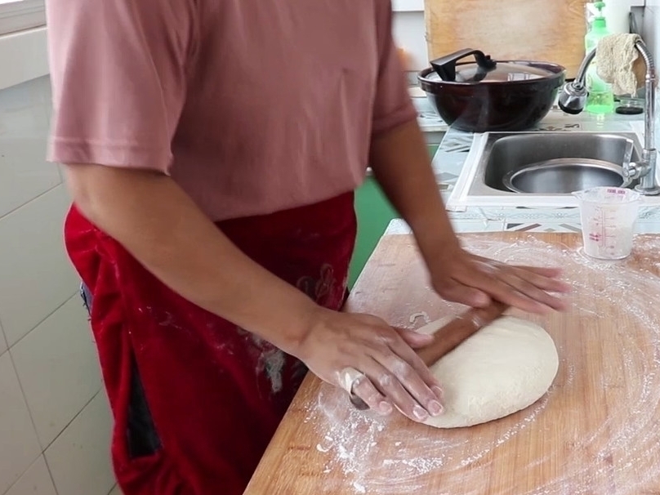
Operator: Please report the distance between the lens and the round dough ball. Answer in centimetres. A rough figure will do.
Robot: 119
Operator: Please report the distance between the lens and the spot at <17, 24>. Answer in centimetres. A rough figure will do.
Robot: 175
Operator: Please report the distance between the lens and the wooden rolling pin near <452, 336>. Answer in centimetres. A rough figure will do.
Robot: 126
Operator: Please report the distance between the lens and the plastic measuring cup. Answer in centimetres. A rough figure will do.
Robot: 151
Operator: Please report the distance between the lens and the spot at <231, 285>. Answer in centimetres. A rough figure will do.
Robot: 108
